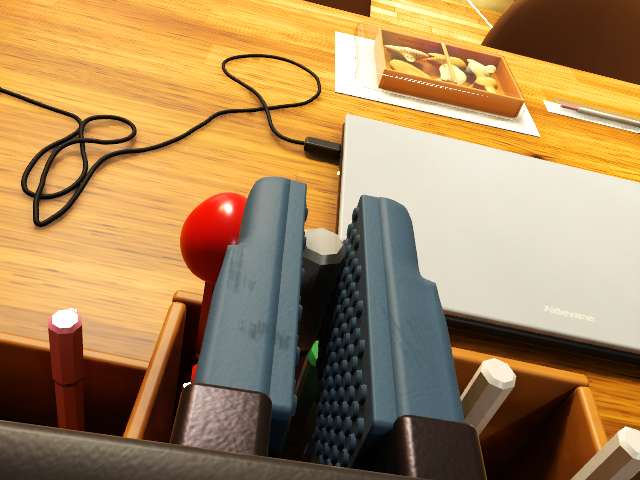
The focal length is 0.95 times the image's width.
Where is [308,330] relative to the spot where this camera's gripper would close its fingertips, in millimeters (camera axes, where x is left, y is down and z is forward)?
(1, 16, 1)

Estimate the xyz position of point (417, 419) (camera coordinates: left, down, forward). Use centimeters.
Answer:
(-1.3, 2.3, 8.0)

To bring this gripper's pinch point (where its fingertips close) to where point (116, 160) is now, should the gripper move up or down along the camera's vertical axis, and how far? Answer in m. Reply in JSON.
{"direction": "up", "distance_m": 0.061}

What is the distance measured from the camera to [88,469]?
6.0 cm

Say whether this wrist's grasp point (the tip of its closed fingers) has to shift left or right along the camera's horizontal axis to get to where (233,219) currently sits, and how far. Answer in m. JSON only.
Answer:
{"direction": "left", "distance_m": 0.022}

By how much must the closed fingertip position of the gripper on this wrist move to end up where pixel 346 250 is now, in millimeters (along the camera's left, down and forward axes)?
(-7, -2, -11)

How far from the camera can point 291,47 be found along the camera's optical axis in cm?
65.2

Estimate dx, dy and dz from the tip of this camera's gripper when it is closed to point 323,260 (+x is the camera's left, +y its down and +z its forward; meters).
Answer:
(-0.002, 0.000, -0.012)

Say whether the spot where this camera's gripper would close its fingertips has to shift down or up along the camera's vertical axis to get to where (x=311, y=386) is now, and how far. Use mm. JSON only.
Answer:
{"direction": "down", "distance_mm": 37}

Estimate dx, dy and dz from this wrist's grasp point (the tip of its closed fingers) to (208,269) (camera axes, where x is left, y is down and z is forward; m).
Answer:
(0.029, 0.004, 0.034)

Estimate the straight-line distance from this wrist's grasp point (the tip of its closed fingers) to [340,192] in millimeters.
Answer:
324

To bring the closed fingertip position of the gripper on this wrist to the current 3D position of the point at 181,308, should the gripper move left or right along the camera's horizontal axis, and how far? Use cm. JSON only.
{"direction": "left", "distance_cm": 4.7}

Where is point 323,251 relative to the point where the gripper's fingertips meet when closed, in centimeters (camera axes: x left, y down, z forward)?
(-0.2, -0.1, -1.2)

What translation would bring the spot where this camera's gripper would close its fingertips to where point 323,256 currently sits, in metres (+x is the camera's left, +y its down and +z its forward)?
(-0.002, 0.000, -0.012)

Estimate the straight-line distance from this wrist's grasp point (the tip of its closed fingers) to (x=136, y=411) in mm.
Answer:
87

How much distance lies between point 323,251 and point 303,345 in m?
0.027

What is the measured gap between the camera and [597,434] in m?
0.214

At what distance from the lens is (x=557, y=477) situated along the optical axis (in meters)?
0.230
